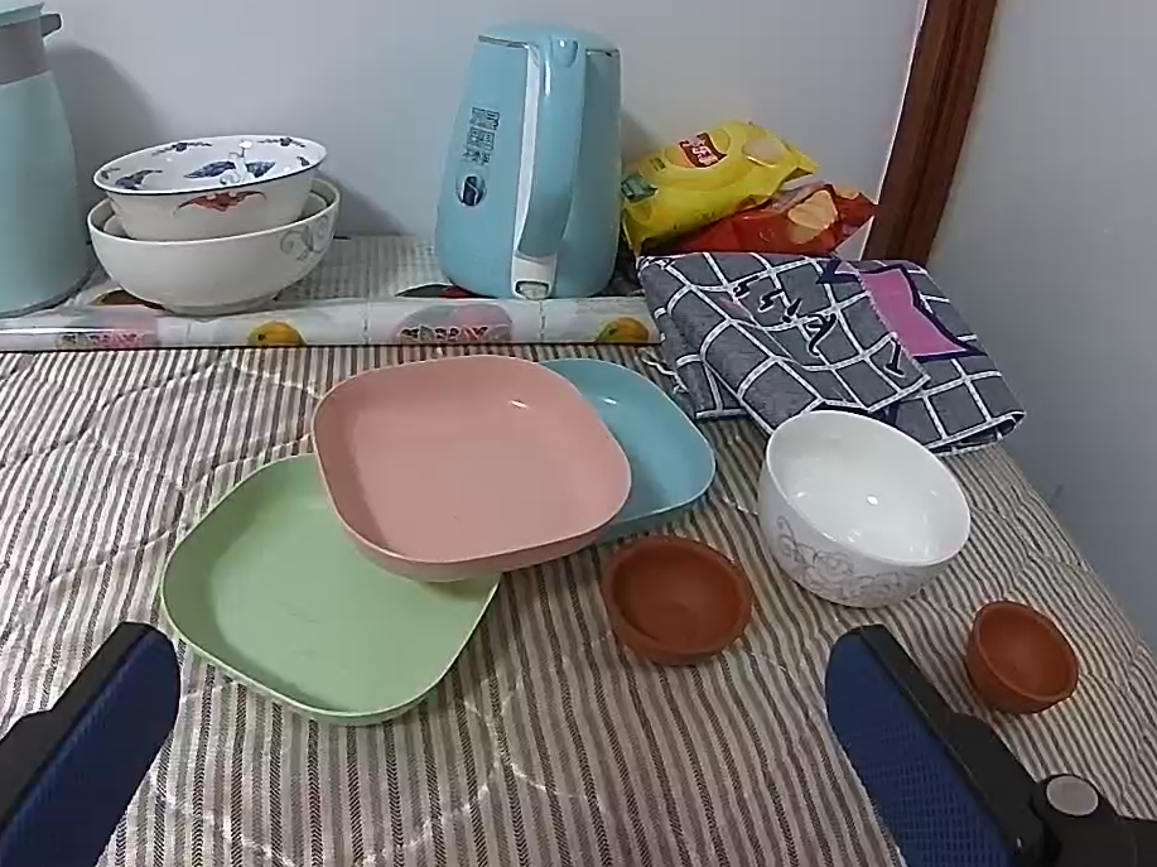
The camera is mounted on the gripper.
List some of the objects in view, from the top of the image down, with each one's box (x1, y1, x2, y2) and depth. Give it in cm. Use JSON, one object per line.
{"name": "blue electric kettle", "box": [435, 24, 621, 299], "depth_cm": 48.8}
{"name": "yellow snack bag", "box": [622, 120, 818, 255], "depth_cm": 61.5}
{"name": "white bowl", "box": [93, 135, 327, 241], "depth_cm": 58.5}
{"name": "white bowl", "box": [88, 180, 339, 316], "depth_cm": 48.5}
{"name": "red snack bag", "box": [669, 183, 876, 256], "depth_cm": 56.2}
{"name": "folded checkered cloth", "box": [637, 252, 1023, 453], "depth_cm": 49.3}
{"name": "pink plate", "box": [313, 355, 631, 581], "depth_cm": 38.8}
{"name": "blue plate", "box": [545, 357, 717, 541], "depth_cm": 43.9}
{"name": "white bowl", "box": [758, 410, 970, 608], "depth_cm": 41.4}
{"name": "green plate", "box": [160, 454, 500, 723], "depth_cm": 35.4}
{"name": "small brown bowl", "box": [602, 535, 753, 664], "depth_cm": 36.8}
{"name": "small brown bowl", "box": [965, 601, 1079, 714], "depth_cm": 33.6}

